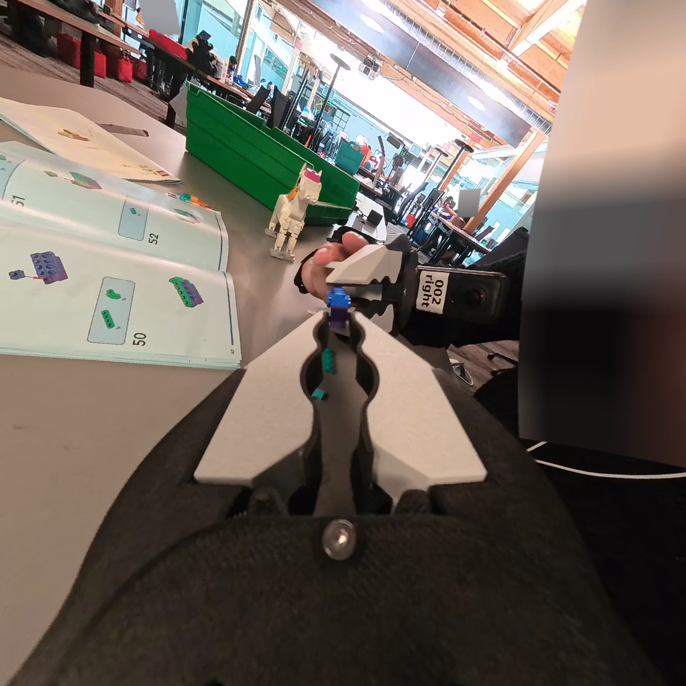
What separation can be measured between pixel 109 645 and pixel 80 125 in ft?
1.889

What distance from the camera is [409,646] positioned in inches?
1.55

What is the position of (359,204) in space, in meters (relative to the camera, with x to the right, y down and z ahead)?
(0.111, -0.941, 1.962)

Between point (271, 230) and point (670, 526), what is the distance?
480 mm

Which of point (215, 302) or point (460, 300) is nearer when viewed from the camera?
point (215, 302)

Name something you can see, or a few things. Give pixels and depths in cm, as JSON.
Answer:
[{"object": "purple brick", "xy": [338, 315], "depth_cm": 13.9}]

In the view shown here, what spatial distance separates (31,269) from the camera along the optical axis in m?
0.170

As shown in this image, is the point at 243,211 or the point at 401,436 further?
the point at 243,211

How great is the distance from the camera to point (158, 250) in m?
0.251

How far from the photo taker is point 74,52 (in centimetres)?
351.3

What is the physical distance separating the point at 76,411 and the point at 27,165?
0.216 m

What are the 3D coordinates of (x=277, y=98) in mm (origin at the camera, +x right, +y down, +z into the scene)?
(-413, -1541, 1811)

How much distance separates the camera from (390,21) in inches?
176.74

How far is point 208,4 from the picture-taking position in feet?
16.157

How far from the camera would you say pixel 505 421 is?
286mm

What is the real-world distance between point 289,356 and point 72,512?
0.344 ft

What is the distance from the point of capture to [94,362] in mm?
158

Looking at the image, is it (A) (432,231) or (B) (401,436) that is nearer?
(B) (401,436)
